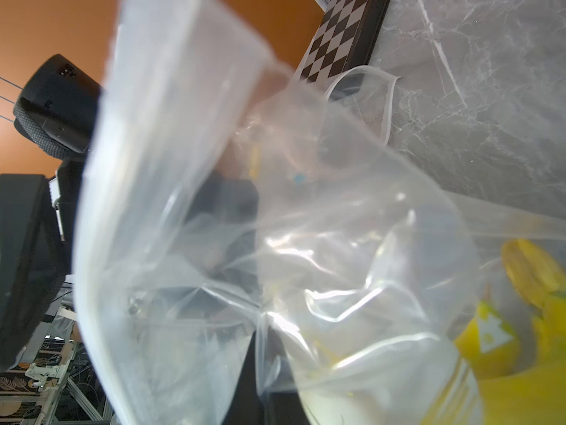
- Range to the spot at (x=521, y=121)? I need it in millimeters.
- approximately 232 millimeters
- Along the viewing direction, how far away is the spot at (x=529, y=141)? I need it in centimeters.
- approximately 22.2 centimeters
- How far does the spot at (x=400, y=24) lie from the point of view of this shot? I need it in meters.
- approximately 0.409 meters
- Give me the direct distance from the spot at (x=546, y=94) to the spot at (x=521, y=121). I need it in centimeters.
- approximately 2.5 centimeters
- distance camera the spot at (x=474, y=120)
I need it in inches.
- approximately 10.3 inches
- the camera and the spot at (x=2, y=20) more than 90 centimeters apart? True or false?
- false
